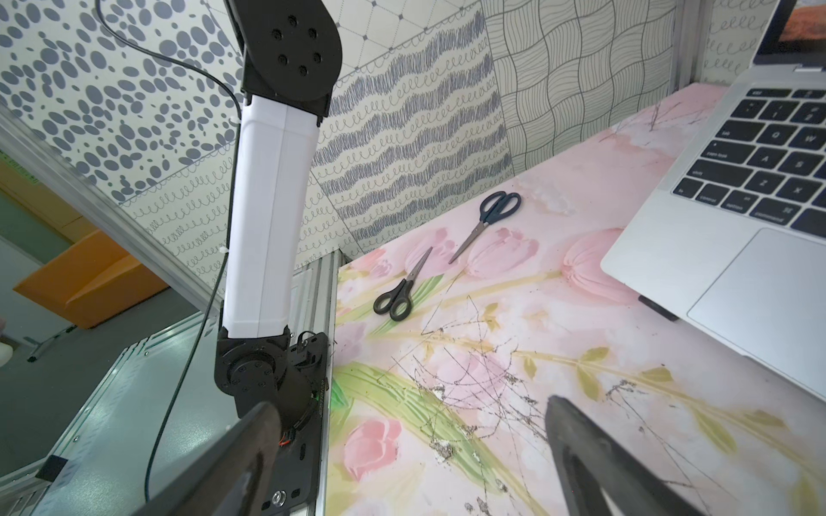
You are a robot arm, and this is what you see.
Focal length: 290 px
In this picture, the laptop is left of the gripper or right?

right

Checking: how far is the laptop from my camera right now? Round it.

25 cm

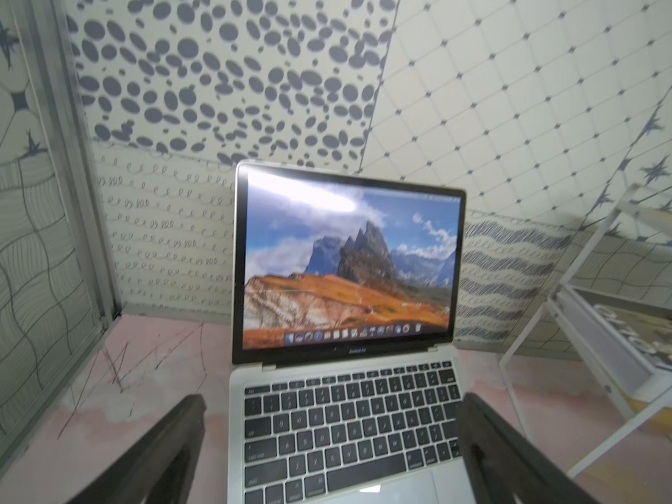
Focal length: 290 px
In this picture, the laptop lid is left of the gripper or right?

right

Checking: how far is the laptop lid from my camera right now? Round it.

34 cm

